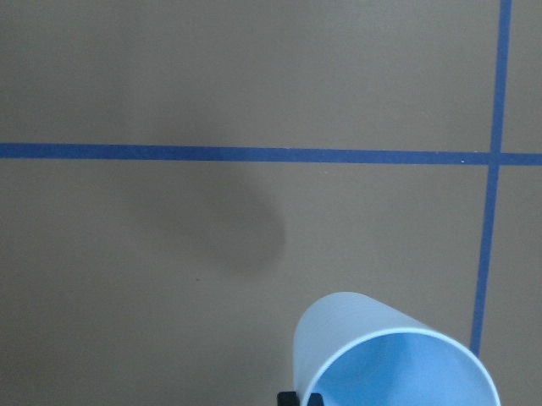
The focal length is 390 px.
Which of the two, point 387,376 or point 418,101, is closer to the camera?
point 387,376

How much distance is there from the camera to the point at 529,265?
33.5 centimetres

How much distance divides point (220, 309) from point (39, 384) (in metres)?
0.14

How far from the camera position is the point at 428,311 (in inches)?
12.75

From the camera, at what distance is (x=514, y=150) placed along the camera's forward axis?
31.9 cm

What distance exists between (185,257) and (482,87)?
0.863ft

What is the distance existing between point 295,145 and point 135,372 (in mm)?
203

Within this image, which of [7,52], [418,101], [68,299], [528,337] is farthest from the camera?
[528,337]

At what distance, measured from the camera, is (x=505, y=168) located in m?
0.32

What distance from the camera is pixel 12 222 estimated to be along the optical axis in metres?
0.26

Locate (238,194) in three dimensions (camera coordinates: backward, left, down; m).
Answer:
(-0.285, 0.024, -0.007)

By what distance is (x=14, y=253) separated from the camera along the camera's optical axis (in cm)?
26.3

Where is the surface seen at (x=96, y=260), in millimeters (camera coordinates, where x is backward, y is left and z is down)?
(-273, 121, 39)

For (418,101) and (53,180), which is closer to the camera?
(53,180)

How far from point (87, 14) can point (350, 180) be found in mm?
212

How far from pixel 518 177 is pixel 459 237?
0.231 feet

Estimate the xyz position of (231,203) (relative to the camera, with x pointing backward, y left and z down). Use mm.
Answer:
(-284, 29, -1)

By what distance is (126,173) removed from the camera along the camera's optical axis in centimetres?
27.0

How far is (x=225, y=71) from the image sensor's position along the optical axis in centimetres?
27.2

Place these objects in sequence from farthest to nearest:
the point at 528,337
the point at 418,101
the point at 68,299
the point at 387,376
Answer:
the point at 528,337, the point at 418,101, the point at 68,299, the point at 387,376

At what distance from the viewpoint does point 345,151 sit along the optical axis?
29.4 centimetres

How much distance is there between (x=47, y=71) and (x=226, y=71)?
11.5 cm

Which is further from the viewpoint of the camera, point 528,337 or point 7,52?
point 528,337
